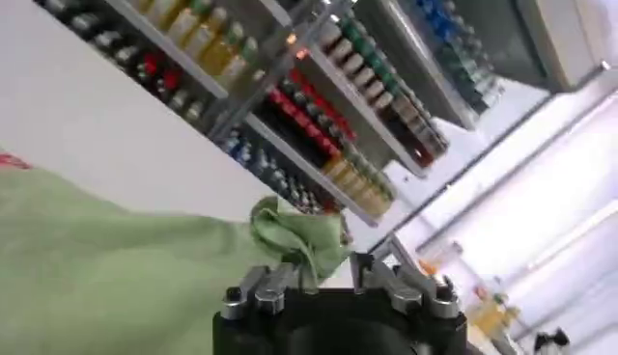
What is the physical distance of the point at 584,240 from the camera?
327.7cm

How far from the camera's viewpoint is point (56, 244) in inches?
8.45

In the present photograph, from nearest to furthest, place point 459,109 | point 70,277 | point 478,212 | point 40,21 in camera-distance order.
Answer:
1. point 70,277
2. point 40,21
3. point 459,109
4. point 478,212

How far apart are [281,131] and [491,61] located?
1.119 m

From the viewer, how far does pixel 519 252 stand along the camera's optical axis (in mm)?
3215

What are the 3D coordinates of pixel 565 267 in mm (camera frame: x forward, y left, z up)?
(3413, -2760, -930)

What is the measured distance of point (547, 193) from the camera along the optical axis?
2.932 metres

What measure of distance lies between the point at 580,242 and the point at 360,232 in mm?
2565

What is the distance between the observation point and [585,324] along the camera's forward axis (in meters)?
3.476

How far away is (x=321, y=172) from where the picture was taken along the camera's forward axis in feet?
4.863

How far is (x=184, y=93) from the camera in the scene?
1.270 meters

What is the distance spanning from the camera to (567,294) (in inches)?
140.70

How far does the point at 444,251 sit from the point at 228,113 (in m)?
1.158

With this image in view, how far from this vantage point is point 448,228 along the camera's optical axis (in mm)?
2854

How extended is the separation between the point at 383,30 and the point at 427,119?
452mm

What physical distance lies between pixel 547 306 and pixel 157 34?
4.569 m

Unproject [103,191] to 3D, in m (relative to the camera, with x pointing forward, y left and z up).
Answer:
(0.286, 0.186, -0.009)

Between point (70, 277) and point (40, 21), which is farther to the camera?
point (40, 21)

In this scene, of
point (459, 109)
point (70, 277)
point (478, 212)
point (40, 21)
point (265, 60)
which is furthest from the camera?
point (478, 212)

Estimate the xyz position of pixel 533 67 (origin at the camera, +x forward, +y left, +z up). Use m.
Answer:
(1.456, -1.031, 0.529)

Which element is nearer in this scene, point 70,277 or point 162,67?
point 70,277

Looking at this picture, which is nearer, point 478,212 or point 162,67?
point 162,67

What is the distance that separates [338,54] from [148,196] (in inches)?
43.91
